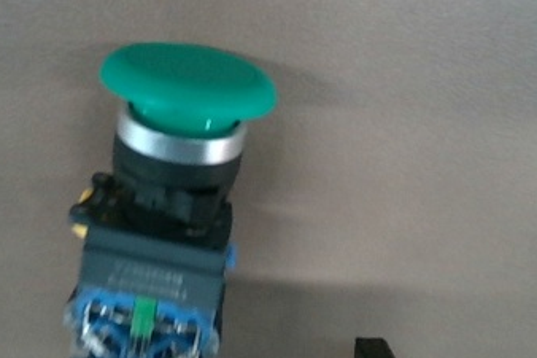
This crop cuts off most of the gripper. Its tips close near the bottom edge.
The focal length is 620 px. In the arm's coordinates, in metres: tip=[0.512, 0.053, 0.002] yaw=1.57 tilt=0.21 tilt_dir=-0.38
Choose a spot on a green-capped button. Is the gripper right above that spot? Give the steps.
Green-capped button: pixel (170, 212)
Going straight down, the gripper lands at: (176, 354)
Gap right in the picture ~ 0.003 m
Gap up in the picture ~ 0.048 m
Picture right, in the arm's axes = (cos(yaw), sin(yaw)) = (cos(1.57), sin(1.57)) = (0.001, 1.000)
Picture up, in the arm's axes = (-sin(yaw), cos(yaw)) = (-1.000, 0.001)
Move = gap right * picture right + gap up * picture up = 0.003 * (0.001, 1.000) + 0.048 * (-1.000, 0.001) = (-0.048, 0.003) m
Goal = tip + move = (0.512, 0.053) + (-0.048, 0.003) = (0.464, 0.056) m
Length of the move = sqrt((-0.048)**2 + 0.003**2) = 0.048 m
Lined up (within 0.02 m)? 0.048 >= 0.02, so no
